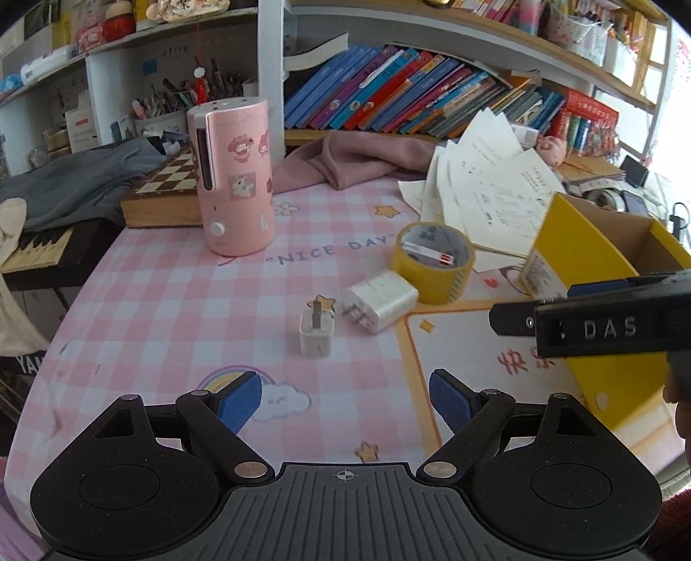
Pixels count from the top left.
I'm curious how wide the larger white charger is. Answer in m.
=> 0.060 m
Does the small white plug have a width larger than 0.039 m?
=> no
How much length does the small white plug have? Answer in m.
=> 0.047 m
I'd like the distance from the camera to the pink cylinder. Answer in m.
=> 0.282 m
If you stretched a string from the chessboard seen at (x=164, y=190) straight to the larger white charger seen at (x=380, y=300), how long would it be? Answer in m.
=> 0.321 m
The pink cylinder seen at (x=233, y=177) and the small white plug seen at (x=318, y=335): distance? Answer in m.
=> 0.173 m
